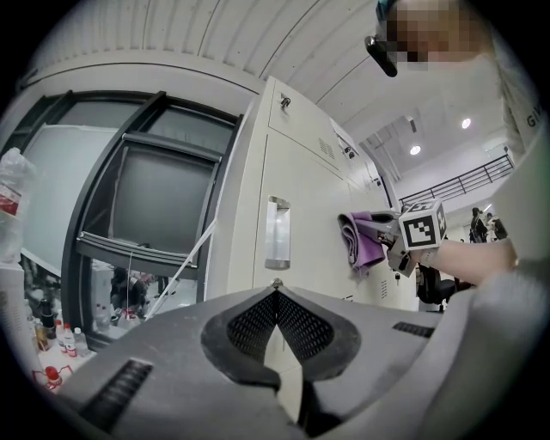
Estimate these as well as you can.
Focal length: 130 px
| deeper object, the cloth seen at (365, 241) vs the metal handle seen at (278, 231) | The cloth. |
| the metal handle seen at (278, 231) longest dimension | 111mm. |
